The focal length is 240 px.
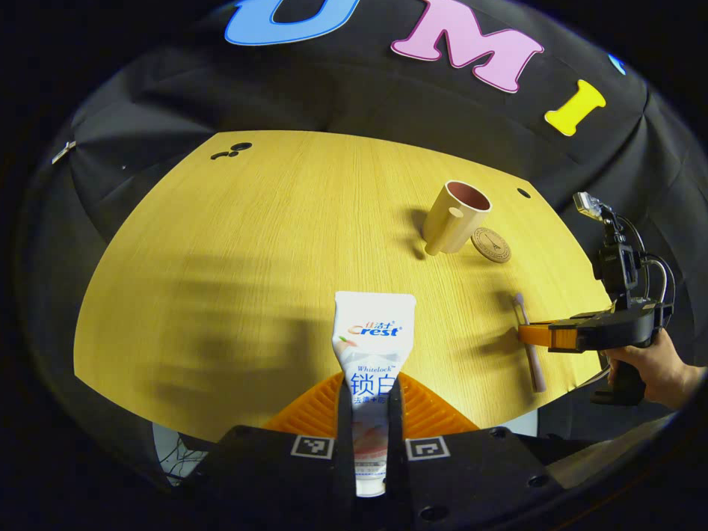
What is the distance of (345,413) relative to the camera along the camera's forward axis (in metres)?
0.095

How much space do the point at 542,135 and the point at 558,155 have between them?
0.125 m

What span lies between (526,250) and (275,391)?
52.5 cm

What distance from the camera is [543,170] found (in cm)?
58.0

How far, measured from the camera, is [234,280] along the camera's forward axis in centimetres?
26.7

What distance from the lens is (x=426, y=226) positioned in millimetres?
358

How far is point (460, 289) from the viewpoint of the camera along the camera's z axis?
0.319 m

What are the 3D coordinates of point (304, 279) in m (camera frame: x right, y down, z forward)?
(-0.060, 0.019, 0.287)

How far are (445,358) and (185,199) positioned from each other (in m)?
0.494

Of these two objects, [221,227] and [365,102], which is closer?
[221,227]

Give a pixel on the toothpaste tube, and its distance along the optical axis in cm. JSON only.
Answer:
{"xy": [374, 348], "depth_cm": 12.7}

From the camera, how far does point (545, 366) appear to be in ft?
0.821

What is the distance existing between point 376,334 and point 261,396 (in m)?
0.161

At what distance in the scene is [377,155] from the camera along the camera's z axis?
0.525 m

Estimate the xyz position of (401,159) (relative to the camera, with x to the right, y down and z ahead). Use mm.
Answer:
(112, -301, 537)

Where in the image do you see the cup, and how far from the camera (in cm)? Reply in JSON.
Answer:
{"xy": [455, 215], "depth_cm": 25.7}

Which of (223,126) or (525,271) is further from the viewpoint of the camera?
(223,126)

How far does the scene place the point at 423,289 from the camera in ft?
1.010

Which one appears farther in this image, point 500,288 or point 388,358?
point 500,288
